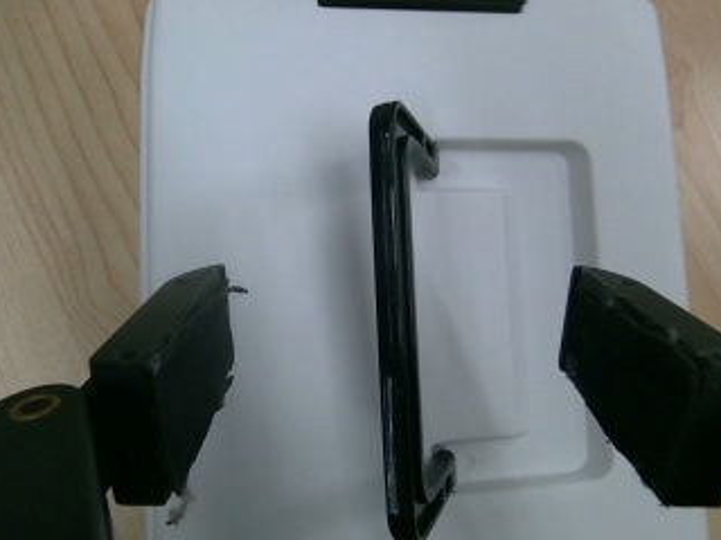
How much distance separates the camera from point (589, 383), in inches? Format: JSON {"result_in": 3.6}
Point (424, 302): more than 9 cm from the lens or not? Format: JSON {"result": true}
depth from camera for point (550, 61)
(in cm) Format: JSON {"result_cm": 16.3}
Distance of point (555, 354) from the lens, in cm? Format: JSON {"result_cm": 16.0}
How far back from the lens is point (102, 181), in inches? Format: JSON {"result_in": 6.6}
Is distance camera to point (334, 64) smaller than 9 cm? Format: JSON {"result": false}
